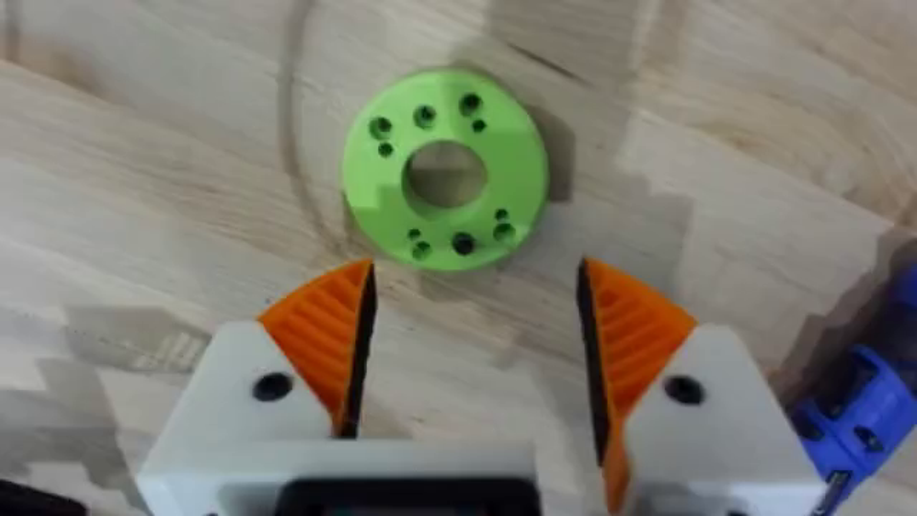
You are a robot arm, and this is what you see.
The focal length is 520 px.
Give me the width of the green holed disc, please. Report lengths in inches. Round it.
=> 3 inches.
